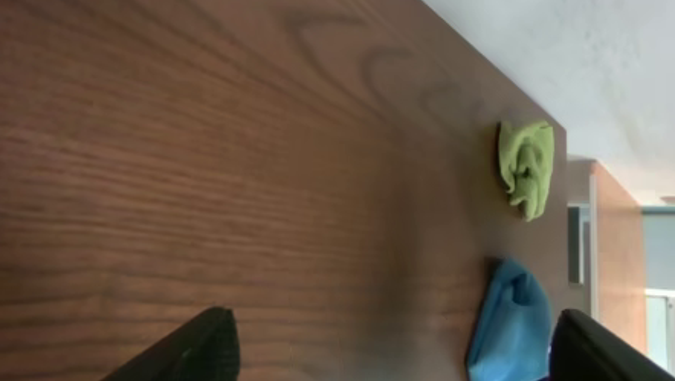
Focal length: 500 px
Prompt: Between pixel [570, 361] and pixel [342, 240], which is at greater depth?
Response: pixel [342, 240]

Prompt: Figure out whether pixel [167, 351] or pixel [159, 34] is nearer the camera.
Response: pixel [167, 351]

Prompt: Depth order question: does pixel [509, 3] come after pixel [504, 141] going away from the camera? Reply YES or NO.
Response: NO

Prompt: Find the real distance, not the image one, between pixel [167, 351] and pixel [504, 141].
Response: 0.662 m

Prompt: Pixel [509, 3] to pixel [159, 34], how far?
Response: 0.407 m

